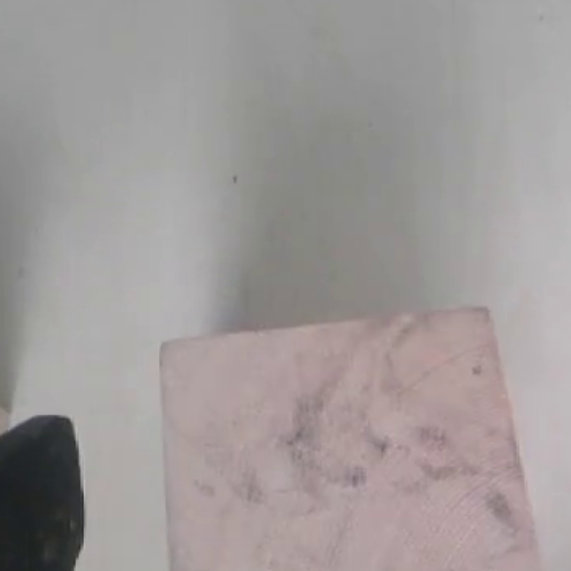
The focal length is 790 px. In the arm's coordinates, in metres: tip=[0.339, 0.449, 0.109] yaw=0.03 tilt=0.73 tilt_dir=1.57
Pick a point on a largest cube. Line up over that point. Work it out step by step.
Largest cube: pixel (353, 488)
Spot straight below the gripper: (376, 497)
Error right in the image ≈ -0.006 m
Error up in the image ≈ 0.001 m
Image right, in the arm's axes = (cos(yaw), sin(yaw)) = (cos(0.03), sin(0.03)) = (1.000, 0.030)
Image up, in the arm's axes = (-sin(yaw), cos(yaw)) = (-0.030, 1.000)
Move = error right × image right + error up × image up = -0.006 × (1.000, 0.030) + 0.001 × (-0.030, 1.000) = (-0.006, 0.001) m
Goal = tip + move = (0.339, 0.449) + (-0.006, 0.001) = (0.333, 0.450) m
Distance to move = √((-0.006)² + 0.001²) = 0.006 m
Lined up before the move (within 0.02 m)? 0.006 < 0.02, so yes
